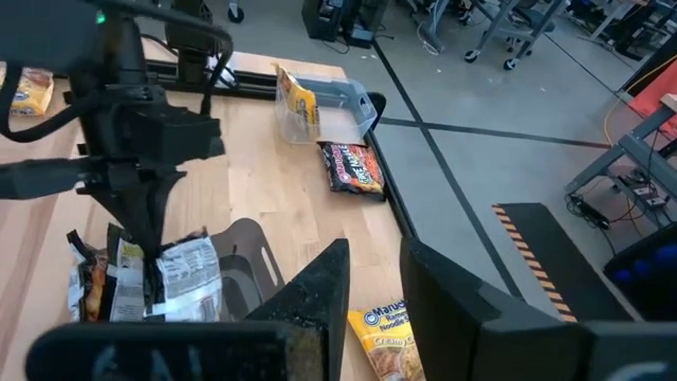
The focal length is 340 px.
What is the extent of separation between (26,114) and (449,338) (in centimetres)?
72.3

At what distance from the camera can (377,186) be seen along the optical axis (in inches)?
25.77

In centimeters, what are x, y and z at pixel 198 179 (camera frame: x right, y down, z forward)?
(-23.8, -2.2, 57.2)

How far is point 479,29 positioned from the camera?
4.337m

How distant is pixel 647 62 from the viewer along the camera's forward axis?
4151 millimetres

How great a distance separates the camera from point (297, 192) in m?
0.623

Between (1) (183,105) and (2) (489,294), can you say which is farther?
(1) (183,105)

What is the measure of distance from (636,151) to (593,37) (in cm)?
491.0

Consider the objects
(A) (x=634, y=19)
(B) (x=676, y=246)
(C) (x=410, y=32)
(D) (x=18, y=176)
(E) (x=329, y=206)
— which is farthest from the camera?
(A) (x=634, y=19)

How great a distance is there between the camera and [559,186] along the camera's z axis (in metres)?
2.563

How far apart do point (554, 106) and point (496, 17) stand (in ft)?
3.609

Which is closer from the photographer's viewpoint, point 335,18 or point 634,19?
point 335,18

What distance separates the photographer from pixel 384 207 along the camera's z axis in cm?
66.4

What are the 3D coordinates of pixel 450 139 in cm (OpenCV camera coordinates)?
(81.7, -39.6, 252.5)

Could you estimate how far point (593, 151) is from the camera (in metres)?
3.130

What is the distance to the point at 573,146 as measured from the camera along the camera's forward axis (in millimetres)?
3086

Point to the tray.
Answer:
(249, 265)

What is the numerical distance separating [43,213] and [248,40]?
238.9cm
